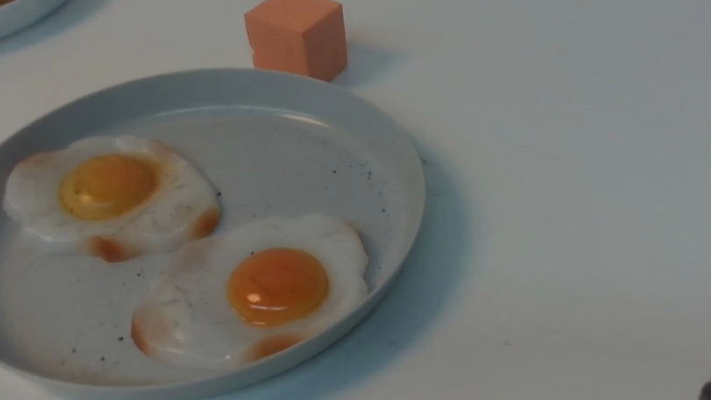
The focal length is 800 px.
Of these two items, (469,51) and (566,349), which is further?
(469,51)

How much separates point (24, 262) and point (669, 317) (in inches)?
9.78

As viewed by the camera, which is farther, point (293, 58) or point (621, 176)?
point (293, 58)

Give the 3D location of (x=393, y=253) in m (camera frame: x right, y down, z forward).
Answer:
(0.015, 0.021, 0.318)

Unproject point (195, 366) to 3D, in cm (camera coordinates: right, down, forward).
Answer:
(-5.5, 5.8, 28.5)

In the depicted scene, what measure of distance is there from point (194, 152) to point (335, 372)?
5.58 inches

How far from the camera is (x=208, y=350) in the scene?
0.285m

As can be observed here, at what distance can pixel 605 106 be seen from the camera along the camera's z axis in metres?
0.392

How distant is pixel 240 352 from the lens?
0.283 metres

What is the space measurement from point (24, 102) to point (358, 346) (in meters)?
0.237

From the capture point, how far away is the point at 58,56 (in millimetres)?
462

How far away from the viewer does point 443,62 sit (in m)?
0.433

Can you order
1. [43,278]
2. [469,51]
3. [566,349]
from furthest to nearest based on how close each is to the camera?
[469,51] → [43,278] → [566,349]

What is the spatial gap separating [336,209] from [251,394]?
0.309 ft

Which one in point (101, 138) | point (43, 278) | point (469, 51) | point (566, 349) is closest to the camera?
point (566, 349)

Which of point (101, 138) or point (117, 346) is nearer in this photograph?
point (117, 346)

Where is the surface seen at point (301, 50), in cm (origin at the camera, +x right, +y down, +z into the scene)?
(-2.5, -7.2, 39.8)

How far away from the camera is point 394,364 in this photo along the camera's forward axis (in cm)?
28.2

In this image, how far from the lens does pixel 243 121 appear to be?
1.293 feet

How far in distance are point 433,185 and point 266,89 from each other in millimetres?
98

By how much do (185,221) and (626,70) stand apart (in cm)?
23.7

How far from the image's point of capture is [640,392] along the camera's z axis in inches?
10.35

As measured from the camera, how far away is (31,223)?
33.8 cm
